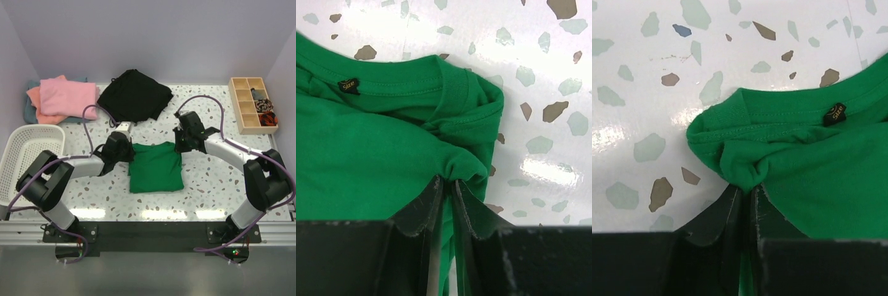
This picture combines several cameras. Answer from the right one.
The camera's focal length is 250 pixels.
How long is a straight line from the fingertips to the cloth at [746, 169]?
around 1.3 centimeters
